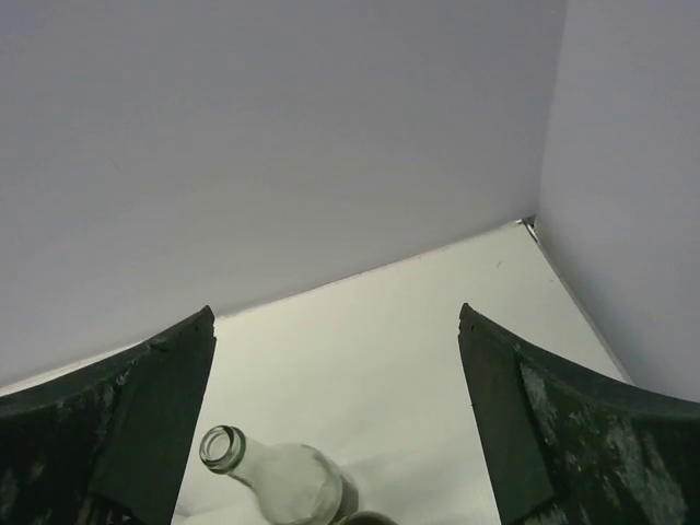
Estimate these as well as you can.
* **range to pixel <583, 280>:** 24.6 in.
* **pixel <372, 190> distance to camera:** 23.9 in.
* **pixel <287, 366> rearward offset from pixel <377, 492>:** 5.2 in.
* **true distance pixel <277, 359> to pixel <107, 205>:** 12.7 in.
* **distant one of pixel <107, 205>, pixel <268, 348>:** Pixel <268, 348>.
